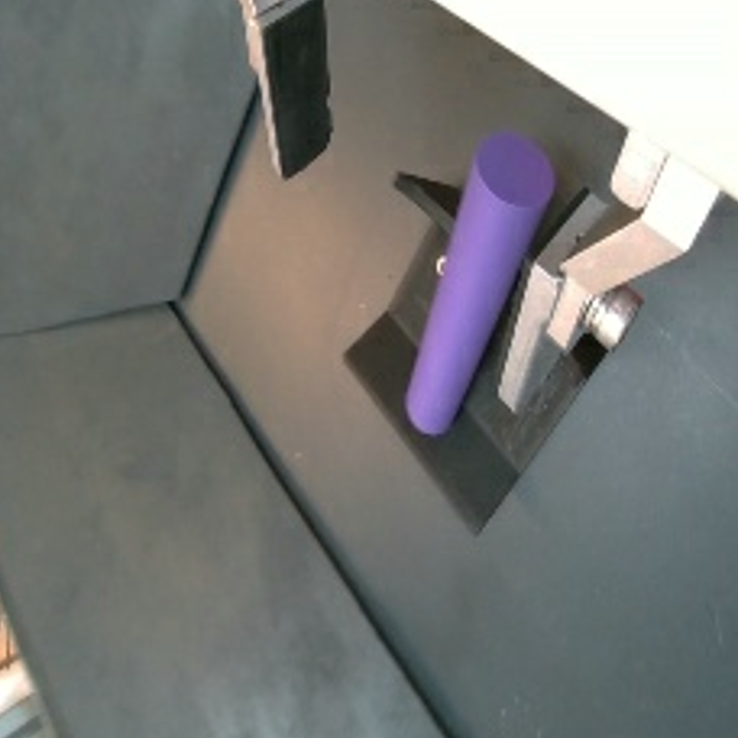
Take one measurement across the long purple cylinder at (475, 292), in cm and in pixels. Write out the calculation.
Real size ≈ 14.9 cm
Opposite edges: (431, 436), (524, 139)
Apparent size = √((524 - 431)² + (436 - 139)²) = 311 px
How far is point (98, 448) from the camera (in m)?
0.42
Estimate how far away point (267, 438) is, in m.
0.43
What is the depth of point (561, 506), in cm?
30.6
